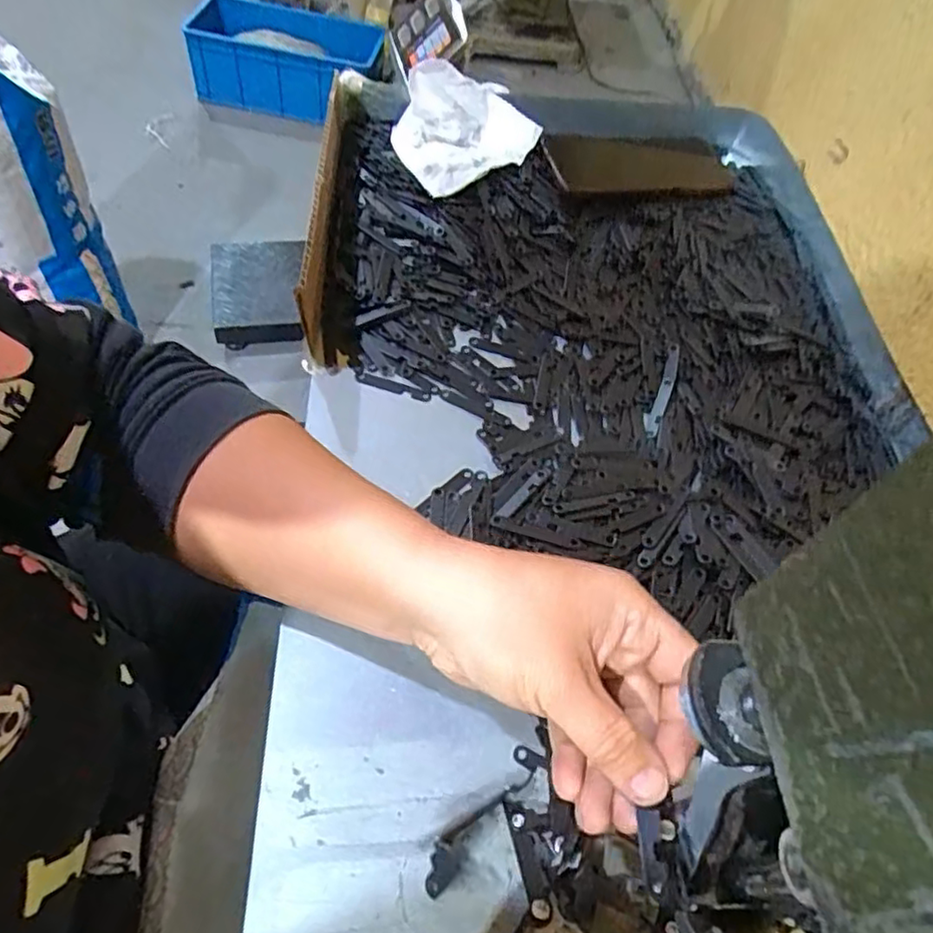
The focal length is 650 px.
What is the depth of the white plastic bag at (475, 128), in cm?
54.3
